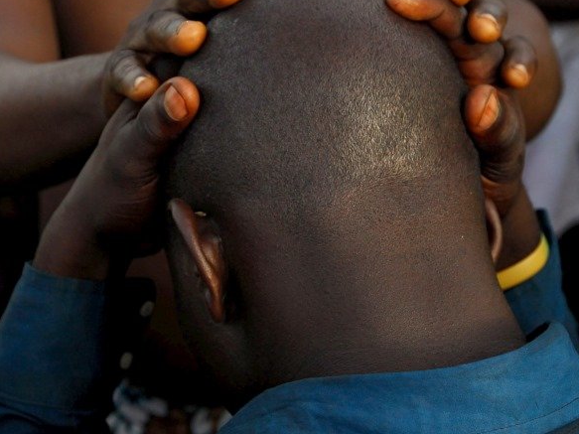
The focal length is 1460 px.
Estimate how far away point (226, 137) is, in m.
0.663
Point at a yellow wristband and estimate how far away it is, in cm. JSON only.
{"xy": [524, 266], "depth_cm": 79.8}
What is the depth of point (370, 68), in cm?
66.2
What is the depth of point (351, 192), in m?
0.645
